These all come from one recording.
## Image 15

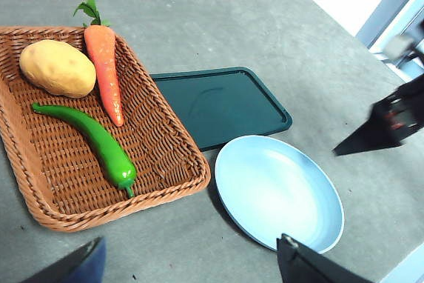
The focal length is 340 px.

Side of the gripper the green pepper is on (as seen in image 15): left
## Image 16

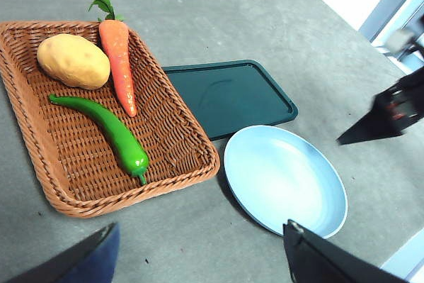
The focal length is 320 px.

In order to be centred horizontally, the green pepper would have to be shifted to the right.
